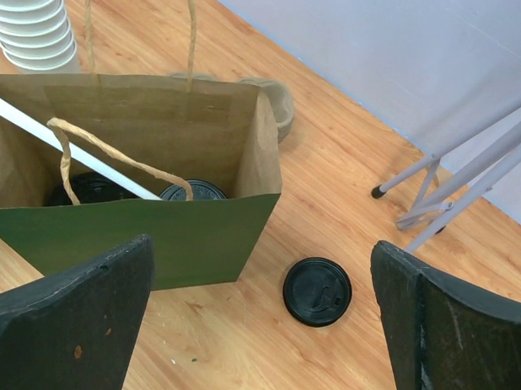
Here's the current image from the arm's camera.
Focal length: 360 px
**Question:** How much left-right adjustment before the fingers are lined up with the loose black lid in centimeters? Count right as positive.
**Answer:** 6.2

**Question:** From the fingertips, how far forward (along the gripper axis) is the loose black lid in centimeters?
**Answer:** 14.2

